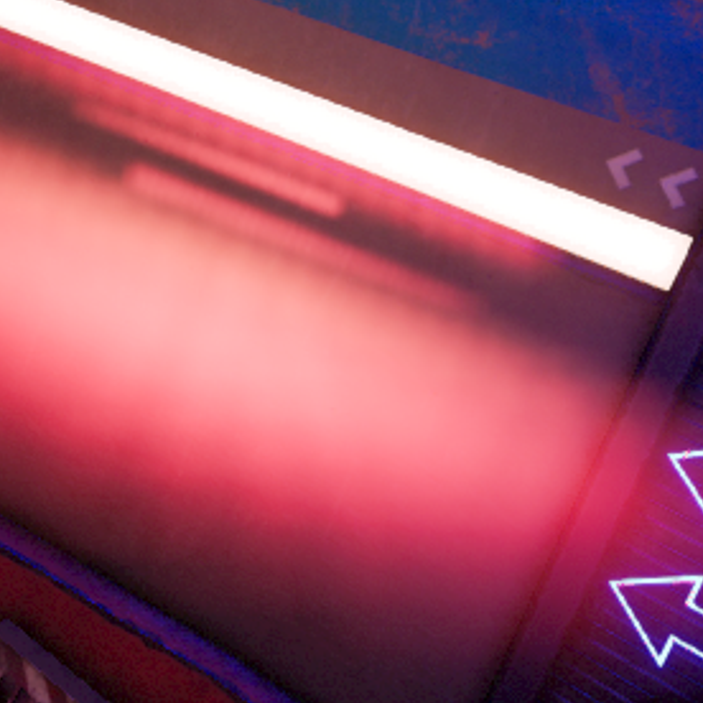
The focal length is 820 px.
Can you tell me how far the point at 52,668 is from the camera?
10311mm

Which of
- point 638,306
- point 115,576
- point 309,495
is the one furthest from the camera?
point 115,576

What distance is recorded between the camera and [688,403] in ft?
29.0

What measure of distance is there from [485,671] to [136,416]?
5160 millimetres

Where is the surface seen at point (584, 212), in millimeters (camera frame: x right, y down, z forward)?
(2611, -1653, 9567)

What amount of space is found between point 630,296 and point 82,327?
6.87 metres

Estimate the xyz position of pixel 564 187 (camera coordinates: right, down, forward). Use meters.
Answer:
(2.27, -1.84, 9.02)

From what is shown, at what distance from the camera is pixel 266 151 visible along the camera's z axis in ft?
32.6

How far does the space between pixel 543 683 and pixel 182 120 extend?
7488 millimetres

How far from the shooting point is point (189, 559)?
11.3 m

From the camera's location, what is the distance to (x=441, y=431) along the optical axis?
33.4ft

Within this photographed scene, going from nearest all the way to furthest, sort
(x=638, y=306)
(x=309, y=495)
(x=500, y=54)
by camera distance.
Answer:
(x=500, y=54) → (x=638, y=306) → (x=309, y=495)

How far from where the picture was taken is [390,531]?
10.6 m

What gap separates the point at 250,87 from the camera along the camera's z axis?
10.1 m

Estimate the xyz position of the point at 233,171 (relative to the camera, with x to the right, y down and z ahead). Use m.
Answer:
(-1.53, -2.32, 10.10)

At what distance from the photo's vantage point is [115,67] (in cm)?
1047

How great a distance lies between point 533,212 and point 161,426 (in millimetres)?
5497

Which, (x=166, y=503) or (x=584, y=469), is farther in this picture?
(x=166, y=503)

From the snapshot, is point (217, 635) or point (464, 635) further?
point (217, 635)

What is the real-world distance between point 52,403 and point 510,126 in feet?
23.4

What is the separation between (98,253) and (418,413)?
15.4 ft

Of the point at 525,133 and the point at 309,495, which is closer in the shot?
the point at 525,133

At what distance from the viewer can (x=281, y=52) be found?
9.25m
